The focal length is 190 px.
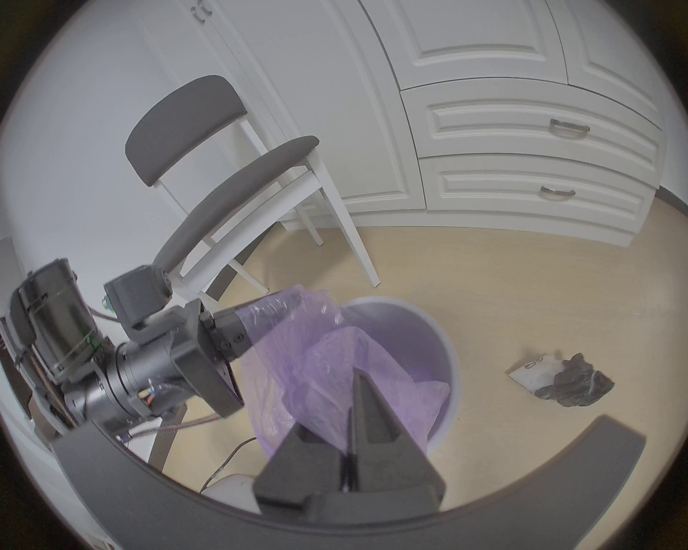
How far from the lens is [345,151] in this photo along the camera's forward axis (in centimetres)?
51.3

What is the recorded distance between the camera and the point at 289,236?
101.7cm

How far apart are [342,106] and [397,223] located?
0.45 m

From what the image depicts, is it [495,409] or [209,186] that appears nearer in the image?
[495,409]

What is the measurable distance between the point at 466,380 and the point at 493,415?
97mm

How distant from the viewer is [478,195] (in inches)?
17.43

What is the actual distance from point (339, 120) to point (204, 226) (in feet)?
1.50

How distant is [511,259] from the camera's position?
1.397 ft

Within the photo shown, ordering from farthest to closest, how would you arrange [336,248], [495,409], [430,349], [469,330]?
[336,248] → [469,330] → [495,409] → [430,349]

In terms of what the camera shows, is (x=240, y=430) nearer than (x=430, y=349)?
No

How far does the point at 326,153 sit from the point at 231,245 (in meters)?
0.45

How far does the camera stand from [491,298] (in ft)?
1.31

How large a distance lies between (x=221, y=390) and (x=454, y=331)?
18.38 inches

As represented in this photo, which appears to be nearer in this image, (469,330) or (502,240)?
(469,330)

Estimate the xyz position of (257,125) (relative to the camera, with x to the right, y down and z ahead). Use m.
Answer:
(-0.308, -0.538, 0.515)

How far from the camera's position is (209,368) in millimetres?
69

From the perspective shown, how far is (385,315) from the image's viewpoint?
0.27m

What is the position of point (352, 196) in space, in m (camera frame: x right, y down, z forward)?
(0.034, -0.295, 0.661)

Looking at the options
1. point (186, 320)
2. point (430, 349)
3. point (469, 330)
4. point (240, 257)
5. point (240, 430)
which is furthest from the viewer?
point (240, 257)

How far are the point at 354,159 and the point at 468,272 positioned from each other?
48.0 centimetres

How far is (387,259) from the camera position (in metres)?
0.63

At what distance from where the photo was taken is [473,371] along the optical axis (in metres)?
0.33

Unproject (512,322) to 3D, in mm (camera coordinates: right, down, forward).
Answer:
(402, 112, 339)
